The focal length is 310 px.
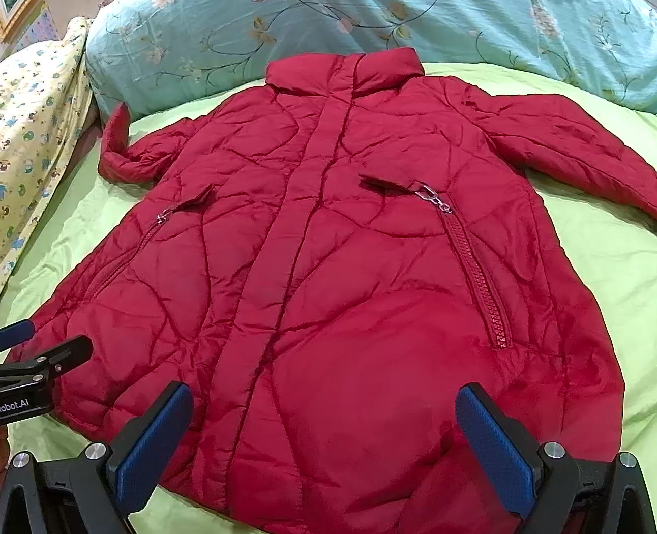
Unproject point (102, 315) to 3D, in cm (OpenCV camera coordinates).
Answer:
(-20.2, 3.9, 22.4)

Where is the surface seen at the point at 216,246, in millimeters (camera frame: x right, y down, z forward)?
(-108, -21, 287)

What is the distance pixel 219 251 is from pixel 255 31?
0.490m

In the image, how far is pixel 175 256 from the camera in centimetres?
27.1

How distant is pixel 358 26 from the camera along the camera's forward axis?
1.503 feet

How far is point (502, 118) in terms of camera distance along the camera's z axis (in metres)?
0.323

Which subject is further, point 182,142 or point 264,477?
point 182,142

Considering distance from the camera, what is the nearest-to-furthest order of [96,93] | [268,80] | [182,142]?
[182,142] < [268,80] < [96,93]

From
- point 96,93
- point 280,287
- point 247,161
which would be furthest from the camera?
point 96,93

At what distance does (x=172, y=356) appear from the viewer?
21.6cm

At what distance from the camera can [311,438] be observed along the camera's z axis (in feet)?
0.518

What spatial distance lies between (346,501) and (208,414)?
11.8cm

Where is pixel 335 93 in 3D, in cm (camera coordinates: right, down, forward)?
(1.2, -27.8, 44.4)

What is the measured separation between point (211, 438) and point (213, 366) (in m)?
0.055

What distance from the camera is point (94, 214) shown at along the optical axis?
1.543 ft

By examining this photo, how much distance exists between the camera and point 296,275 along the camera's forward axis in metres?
0.261

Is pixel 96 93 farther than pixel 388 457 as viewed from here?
Yes

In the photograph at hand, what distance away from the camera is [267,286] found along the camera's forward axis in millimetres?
258

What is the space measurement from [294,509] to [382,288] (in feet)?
0.546

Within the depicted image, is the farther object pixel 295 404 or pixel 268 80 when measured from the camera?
pixel 268 80

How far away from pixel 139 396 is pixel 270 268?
0.510 feet

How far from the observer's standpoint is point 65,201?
1.754ft

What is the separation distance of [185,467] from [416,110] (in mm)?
477
